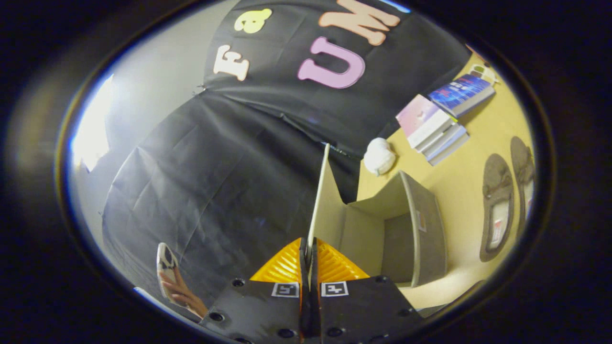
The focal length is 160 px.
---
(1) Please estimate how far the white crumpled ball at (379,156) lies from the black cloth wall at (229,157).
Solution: They're about 655 mm apart.
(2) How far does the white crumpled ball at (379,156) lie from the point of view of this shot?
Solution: Its depth is about 563 mm.
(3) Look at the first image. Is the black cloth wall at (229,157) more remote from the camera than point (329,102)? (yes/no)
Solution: No.
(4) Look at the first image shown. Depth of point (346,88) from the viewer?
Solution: Estimated at 672 mm.
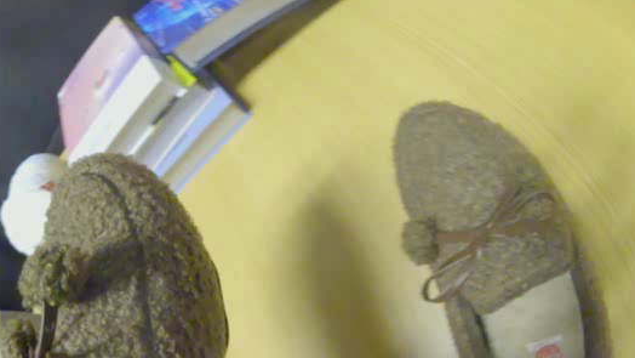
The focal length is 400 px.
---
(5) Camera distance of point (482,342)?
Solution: Its depth is about 166 mm.
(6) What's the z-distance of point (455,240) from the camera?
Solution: I'd estimate 180 mm.
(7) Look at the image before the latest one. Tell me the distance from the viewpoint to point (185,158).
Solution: 559 mm, roughly.
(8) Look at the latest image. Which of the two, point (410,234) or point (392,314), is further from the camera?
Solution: Looks like point (392,314).
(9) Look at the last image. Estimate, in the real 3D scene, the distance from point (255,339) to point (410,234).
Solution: I'd say 178 mm.
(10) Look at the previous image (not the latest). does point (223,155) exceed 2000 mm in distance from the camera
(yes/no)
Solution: No.
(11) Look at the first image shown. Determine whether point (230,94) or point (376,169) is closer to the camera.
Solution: Point (376,169) sits closer.
